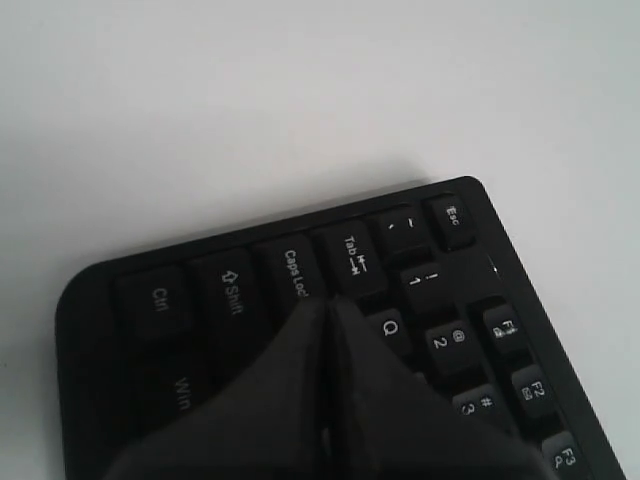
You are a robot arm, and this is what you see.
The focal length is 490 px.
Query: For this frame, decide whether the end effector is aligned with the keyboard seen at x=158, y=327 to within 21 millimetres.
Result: nope
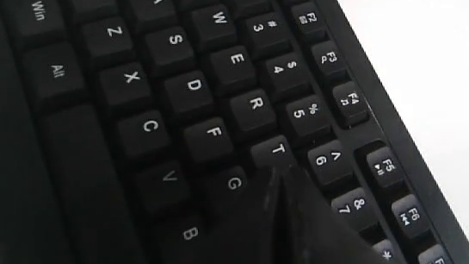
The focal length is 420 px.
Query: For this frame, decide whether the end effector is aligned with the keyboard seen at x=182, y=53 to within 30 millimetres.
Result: nope
